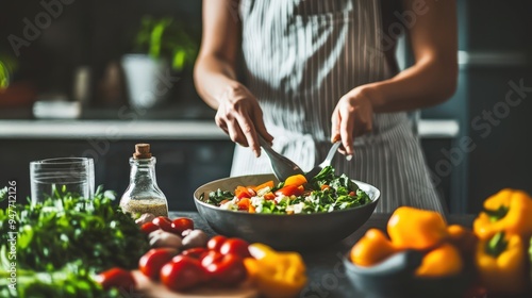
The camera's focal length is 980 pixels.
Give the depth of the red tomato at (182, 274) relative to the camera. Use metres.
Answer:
approximately 1.30 m
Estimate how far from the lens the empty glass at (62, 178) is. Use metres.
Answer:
approximately 1.55 m
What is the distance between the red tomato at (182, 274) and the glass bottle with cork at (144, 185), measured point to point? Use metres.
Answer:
approximately 0.37 m
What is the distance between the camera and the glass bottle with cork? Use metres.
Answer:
approximately 1.64 m
